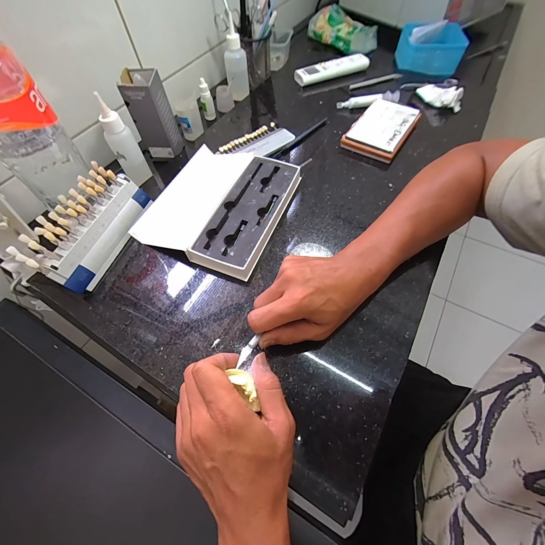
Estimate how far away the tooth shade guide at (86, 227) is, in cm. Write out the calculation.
Edges: (124, 174), (22, 284)
Real size ≈ 20.3 cm
Size in pixels = √((124 - 22)² + (284 - 174)²) = 150 px
Focal length ≈ 260 px
Depth = focal length · real size / size in pixels = 260 · 20.3 / 150 = 35.2 cm
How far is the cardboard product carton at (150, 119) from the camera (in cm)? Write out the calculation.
Edges: (133, 68), (167, 159)
Real size ≈ 17.1 cm
Size in pixels = √((167 - 133)² + (159 - 68)²) = 97 px
Depth = focal length · real size / size in pixels = 260 · 17.1 / 97 = 45.8 cm
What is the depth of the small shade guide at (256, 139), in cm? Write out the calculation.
Edges: (216, 152), (295, 136)
Real size ≈ 15.0 cm
Size in pixels = √((295 - 216)² + (152 - 136)²) = 81 px
Depth = focal length · real size / size in pixels = 260 · 15.0 / 81 = 48.1 cm
